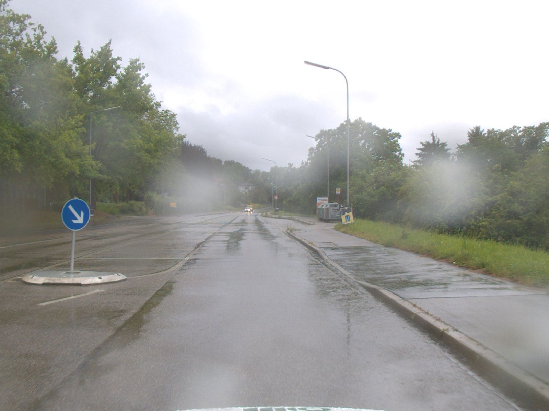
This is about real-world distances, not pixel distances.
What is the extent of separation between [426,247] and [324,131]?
59672 mm

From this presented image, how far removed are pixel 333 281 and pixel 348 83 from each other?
69.1 ft

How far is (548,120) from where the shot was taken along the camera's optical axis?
64594 millimetres

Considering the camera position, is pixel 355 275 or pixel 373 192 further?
pixel 373 192

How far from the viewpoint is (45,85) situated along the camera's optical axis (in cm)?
2930

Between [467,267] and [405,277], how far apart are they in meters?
1.79

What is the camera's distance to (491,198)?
2814cm

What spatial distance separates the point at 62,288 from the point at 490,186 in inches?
973

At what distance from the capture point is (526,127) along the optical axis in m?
66.7

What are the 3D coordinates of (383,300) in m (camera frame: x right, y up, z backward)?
(1.70, -1.41, -8.70)

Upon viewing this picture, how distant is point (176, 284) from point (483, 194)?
21877mm

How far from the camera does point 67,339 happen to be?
6.11m

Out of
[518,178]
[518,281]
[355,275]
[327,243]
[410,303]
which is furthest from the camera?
[518,178]

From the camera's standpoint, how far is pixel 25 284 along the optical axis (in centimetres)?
1009

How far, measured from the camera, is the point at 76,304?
26.6ft

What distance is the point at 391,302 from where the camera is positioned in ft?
28.7

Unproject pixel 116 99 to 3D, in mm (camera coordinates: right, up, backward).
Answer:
(-14044, 9023, -48761)

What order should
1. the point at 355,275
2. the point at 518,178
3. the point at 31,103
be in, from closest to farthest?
the point at 355,275
the point at 518,178
the point at 31,103

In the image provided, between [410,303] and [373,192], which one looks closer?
[410,303]

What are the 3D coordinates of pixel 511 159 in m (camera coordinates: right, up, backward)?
(23.98, 4.48, -56.80)

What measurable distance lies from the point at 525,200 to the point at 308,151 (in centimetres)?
4903

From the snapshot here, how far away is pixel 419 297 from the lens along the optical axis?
27.6ft

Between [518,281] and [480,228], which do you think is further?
[480,228]
